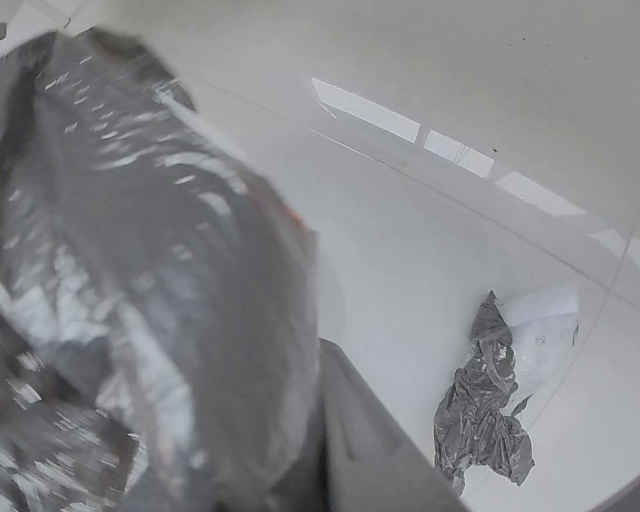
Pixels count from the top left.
The distance between the lens and point (510, 427) is 22 cm.
The distance from point (431, 338) to point (510, 427) is 11 cm.
Point (503, 124) lies at roughly 28 cm from the camera.
The z-distance from the camera to point (431, 338) is 31 cm.
The estimated depth of point (482, 344) from the camera is 26 cm.
From the lens, point (399, 313) is about 31 cm away.
From the viewpoint of this photo, point (437, 87) is 29 cm away.
Relative to the camera, point (441, 354) sits at a depth of 30 cm.
